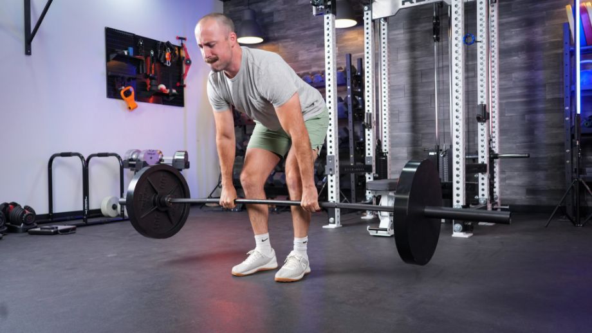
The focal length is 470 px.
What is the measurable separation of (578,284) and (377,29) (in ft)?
12.3

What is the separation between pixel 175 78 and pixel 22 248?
10.7 feet

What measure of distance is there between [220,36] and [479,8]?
2.93 m

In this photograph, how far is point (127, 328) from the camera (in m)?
1.64

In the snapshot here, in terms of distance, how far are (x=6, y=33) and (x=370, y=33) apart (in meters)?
3.42

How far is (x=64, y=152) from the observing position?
4.84 meters

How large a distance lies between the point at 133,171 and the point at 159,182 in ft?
10.3

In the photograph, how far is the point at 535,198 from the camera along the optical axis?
4738mm

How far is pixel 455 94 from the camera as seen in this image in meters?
3.55

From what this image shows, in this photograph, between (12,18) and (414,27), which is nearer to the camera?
(12,18)

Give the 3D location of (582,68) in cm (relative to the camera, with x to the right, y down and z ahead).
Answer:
(256, -88, 424)

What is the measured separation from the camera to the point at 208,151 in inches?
261

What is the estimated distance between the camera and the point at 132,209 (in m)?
2.31

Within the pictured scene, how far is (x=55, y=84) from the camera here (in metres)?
4.77

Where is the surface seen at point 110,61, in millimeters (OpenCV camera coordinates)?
(-2049, -1161, 5238)

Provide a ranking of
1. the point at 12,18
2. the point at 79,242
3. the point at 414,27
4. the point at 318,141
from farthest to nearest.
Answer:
the point at 414,27 → the point at 12,18 → the point at 79,242 → the point at 318,141

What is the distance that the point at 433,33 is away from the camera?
4668mm

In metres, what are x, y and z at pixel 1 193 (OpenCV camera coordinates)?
(-2.67, 0.24, 4.31)

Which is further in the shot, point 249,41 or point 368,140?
point 249,41

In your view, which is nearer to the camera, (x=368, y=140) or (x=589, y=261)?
(x=589, y=261)

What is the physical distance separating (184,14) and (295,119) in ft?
16.1

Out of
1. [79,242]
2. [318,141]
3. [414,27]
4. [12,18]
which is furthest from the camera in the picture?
[414,27]

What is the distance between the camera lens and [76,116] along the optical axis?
16.2 ft
